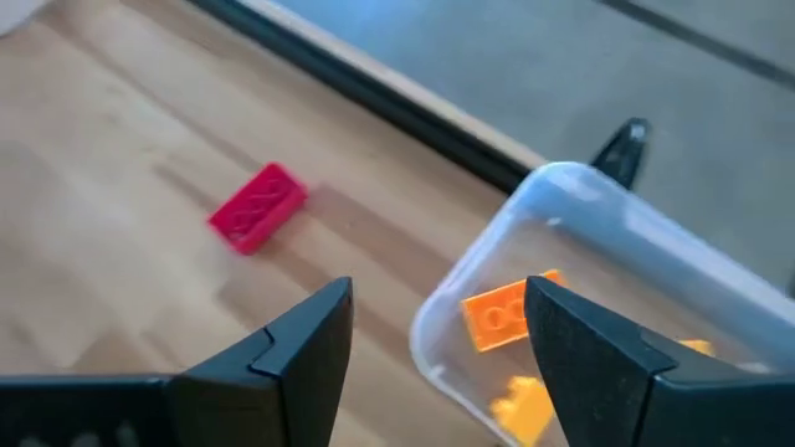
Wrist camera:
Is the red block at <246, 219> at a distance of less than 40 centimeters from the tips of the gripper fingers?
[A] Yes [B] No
A
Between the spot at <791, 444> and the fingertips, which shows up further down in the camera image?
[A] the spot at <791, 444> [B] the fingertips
A
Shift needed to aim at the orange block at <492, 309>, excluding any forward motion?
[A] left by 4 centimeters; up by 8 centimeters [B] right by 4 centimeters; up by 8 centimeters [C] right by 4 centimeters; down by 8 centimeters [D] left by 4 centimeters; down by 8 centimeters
C
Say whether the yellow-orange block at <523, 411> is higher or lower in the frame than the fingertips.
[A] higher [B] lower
B
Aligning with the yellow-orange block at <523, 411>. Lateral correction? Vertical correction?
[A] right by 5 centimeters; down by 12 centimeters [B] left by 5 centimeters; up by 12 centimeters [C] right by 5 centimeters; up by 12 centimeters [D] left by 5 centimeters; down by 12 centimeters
A
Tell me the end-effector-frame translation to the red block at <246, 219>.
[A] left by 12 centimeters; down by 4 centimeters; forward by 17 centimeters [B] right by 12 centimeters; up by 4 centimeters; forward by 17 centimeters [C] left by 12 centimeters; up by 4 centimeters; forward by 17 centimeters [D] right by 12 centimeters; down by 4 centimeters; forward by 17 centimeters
A
